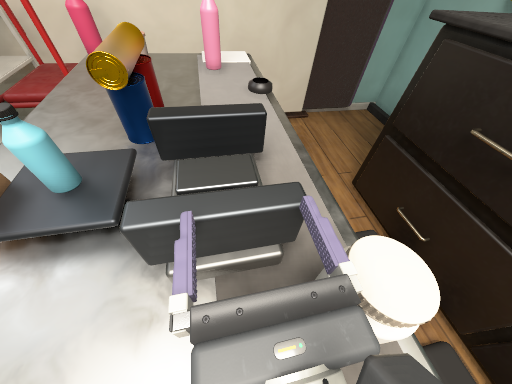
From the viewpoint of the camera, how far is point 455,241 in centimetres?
86.1

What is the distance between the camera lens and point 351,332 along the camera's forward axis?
126mm

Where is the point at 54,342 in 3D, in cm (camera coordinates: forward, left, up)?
(24.0, 23.3, -17.4)

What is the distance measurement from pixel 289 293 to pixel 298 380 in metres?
0.043

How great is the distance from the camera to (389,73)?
82.21 inches

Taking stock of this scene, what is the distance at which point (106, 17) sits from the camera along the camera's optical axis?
1310 millimetres

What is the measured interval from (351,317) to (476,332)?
1206 millimetres

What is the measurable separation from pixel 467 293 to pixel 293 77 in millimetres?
1811

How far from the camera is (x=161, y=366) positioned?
232mm

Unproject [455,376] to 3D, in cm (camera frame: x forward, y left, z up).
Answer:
(78.8, -75.8, -70.1)

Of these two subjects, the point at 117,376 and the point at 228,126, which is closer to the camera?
the point at 117,376

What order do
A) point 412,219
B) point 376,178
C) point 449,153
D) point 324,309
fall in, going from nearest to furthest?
point 324,309, point 449,153, point 412,219, point 376,178

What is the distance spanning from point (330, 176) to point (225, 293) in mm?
1453

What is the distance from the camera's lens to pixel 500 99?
679mm

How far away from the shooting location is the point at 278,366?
0.113 metres

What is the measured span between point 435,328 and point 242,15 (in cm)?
211.9

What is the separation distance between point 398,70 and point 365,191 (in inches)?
58.34

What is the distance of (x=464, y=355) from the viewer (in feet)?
2.897

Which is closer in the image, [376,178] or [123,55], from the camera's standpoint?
[123,55]

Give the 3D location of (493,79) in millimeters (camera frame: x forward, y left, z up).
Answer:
(690, -790, 374)

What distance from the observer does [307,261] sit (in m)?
0.311

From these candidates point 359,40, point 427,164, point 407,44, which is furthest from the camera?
point 407,44

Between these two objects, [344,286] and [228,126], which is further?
[228,126]
